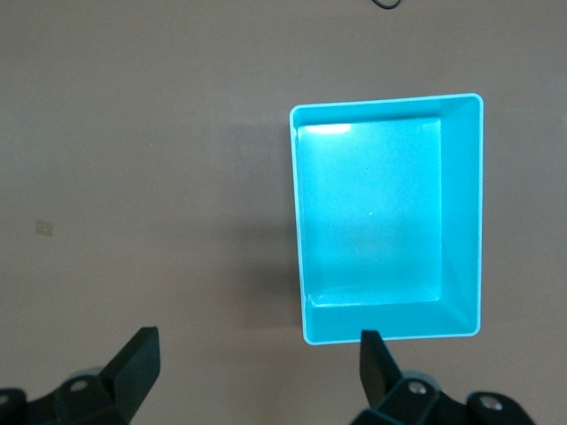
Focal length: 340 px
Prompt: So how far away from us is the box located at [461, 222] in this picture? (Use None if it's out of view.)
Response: 48.9 cm from the camera.

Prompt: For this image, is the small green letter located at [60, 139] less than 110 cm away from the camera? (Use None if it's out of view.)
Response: None

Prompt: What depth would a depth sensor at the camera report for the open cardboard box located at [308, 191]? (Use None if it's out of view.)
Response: None

